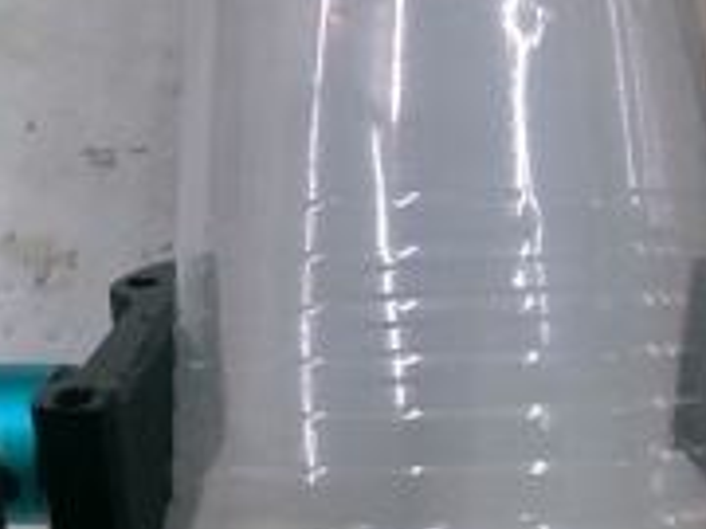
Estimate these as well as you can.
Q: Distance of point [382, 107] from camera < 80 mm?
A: no
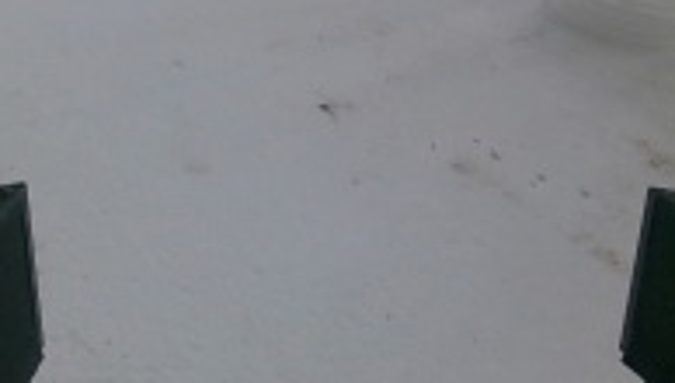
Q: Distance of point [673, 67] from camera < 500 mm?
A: yes
